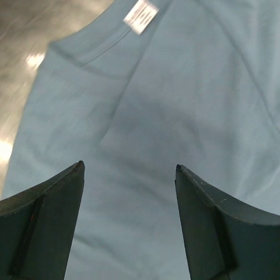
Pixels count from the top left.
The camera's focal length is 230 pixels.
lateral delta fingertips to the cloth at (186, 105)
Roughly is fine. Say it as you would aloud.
six centimetres right
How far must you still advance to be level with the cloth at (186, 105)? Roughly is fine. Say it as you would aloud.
eleven centimetres
